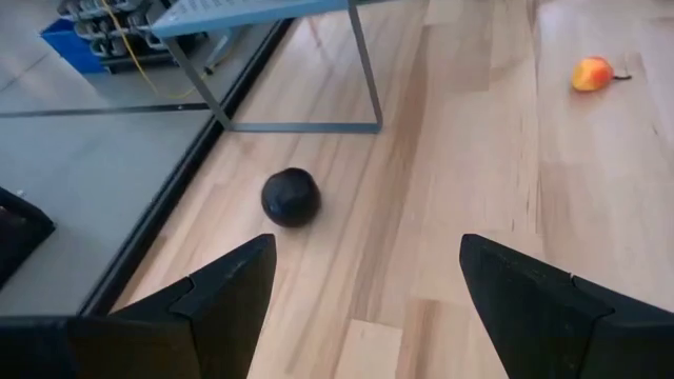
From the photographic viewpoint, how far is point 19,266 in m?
1.812

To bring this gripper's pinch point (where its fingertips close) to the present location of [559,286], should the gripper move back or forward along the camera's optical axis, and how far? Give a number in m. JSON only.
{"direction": "back", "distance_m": 0.041}

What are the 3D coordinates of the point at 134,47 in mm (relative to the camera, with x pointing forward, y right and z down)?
(2747, -1671, -1178)

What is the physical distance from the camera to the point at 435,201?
310 millimetres

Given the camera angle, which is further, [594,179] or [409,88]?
[409,88]

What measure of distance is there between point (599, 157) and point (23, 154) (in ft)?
11.603

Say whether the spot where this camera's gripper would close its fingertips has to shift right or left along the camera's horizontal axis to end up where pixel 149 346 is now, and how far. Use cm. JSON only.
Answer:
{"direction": "left", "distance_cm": 3.7}

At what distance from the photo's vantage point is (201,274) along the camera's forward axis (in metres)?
0.076

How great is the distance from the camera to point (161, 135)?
2216 millimetres

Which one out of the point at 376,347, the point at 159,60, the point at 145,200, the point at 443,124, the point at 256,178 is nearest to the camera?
the point at 376,347

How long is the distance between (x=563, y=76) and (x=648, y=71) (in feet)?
0.225

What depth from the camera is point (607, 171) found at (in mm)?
279

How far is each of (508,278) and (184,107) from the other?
257.8cm

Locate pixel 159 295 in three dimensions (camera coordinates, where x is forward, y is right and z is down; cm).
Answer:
(6.7, -3.5, 2.0)

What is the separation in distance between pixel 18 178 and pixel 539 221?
3251mm

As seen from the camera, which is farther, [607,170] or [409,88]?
[409,88]

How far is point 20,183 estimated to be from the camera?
235.6cm

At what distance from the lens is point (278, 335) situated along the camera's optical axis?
0.279 metres

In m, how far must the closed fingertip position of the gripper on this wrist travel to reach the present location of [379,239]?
0.198

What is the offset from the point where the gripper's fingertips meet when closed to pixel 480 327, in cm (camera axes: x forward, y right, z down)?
(12.9, 8.9, 7.6)

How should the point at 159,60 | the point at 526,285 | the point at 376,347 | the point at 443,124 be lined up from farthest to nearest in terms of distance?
the point at 159,60 → the point at 443,124 → the point at 376,347 → the point at 526,285

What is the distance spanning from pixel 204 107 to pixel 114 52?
1364 mm

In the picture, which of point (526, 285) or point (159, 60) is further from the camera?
point (159, 60)

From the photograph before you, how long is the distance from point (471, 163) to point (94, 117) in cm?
316.0

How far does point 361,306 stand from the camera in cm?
27.3

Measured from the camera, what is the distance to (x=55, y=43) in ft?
10.039

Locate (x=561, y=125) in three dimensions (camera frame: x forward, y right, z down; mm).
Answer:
(319, 209, -63)
